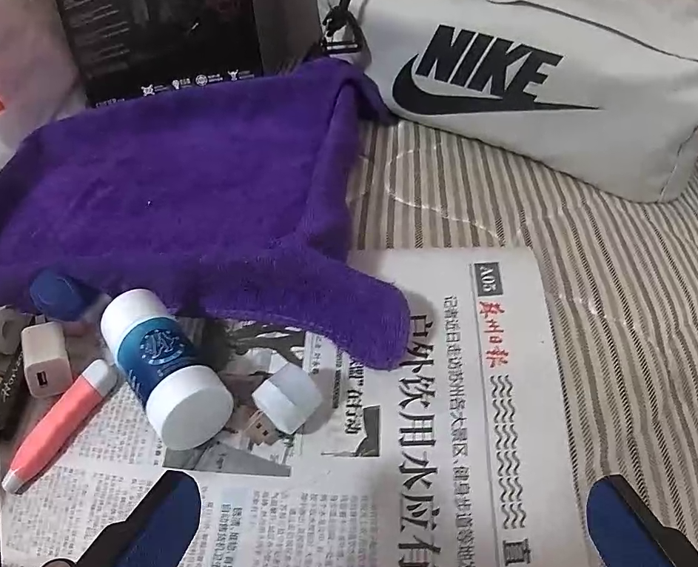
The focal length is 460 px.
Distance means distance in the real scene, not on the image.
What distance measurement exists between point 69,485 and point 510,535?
0.198 meters

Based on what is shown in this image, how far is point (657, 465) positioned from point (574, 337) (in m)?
0.074

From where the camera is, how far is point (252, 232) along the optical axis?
26.1 cm

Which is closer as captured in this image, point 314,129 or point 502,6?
point 502,6

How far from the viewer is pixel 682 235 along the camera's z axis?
248mm

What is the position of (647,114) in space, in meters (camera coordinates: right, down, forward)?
(0.171, -0.108, 0.216)

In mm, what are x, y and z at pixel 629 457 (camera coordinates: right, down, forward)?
(119, 71, 157)

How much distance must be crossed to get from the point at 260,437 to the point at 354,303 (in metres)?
0.069

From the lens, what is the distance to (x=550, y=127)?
261 mm

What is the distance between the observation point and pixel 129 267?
21.1 cm

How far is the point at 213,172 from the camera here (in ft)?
1.021

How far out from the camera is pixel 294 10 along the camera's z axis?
1.443 ft

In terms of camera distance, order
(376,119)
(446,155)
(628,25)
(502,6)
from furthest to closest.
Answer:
(376,119), (446,155), (502,6), (628,25)

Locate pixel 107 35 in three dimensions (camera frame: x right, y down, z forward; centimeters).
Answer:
(-24.7, -25.8, 36.4)

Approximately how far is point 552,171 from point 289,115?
0.200 meters

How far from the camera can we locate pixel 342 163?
0.264m

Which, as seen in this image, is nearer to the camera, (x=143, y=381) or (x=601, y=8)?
(x=143, y=381)

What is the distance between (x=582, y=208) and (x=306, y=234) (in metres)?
0.181

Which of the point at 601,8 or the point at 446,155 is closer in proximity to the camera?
the point at 601,8

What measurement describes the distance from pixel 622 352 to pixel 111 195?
353mm

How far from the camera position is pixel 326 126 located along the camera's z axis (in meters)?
0.319

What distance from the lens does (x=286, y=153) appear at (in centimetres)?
31.5

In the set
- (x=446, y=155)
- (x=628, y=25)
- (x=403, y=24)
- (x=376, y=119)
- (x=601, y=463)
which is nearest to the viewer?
(x=601, y=463)
